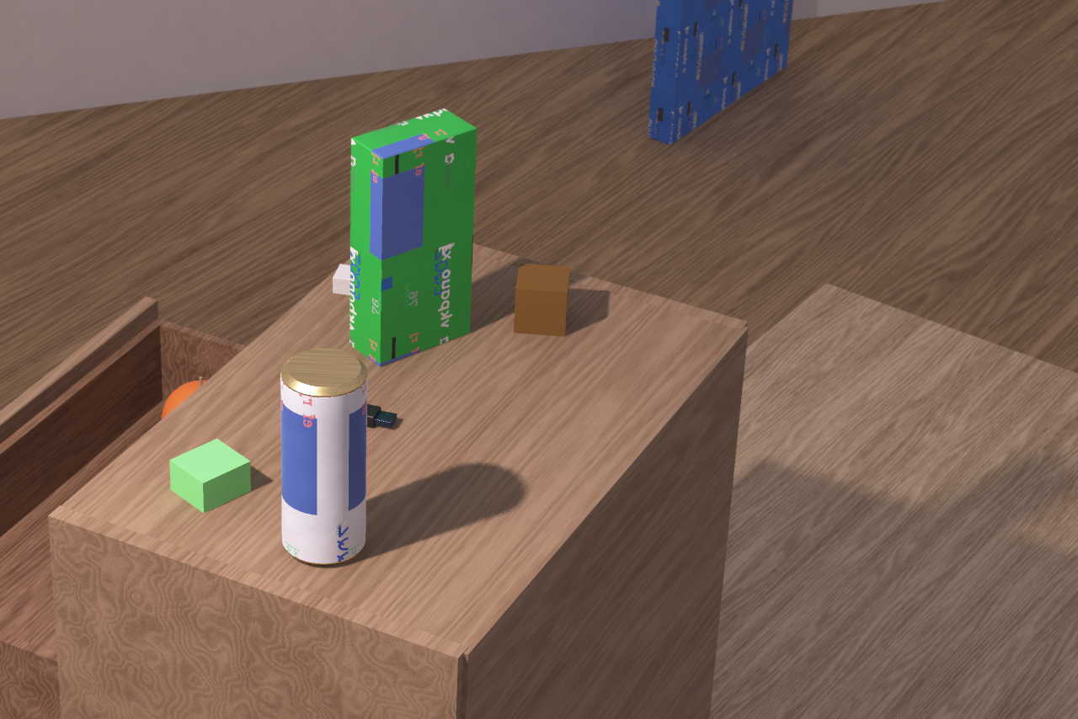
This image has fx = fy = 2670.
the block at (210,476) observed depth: 1.72 m.
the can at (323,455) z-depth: 1.64 m.
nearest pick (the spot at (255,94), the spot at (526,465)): The spot at (526,465).
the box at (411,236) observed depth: 1.85 m.
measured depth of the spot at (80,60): 4.96 m.
